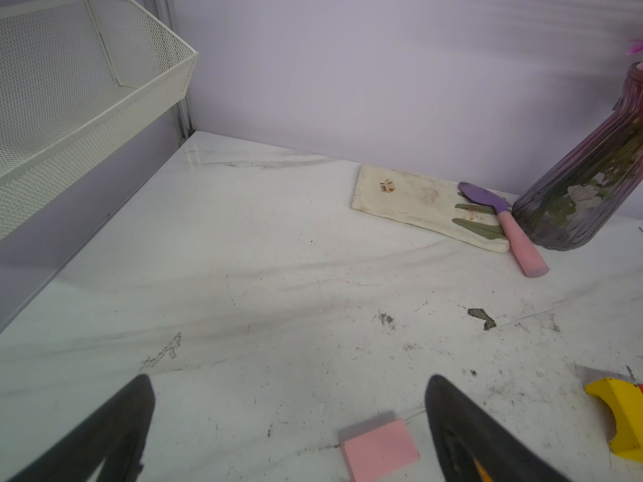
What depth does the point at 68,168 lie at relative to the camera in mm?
203

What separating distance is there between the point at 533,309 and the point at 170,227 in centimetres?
50.2

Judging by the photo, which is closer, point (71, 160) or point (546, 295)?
point (71, 160)

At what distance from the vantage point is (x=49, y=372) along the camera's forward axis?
9.57 inches

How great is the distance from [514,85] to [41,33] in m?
0.620

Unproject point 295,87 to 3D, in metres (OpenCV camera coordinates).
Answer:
(-0.049, -0.263, 0.492)

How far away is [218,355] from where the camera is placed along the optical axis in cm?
28.0

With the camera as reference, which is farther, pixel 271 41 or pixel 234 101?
pixel 234 101

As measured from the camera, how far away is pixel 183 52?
311mm

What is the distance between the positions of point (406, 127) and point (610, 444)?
1.461 ft

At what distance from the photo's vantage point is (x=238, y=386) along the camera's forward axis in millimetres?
265

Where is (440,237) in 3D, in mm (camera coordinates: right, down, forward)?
(180, -6, 442)

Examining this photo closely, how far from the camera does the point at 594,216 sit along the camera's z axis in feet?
1.351

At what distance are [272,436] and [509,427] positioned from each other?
227 millimetres

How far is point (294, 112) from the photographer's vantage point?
1.704 ft

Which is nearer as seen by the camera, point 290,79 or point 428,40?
point 428,40

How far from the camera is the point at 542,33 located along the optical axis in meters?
0.408

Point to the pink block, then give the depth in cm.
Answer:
(378, 448), 24.1 cm
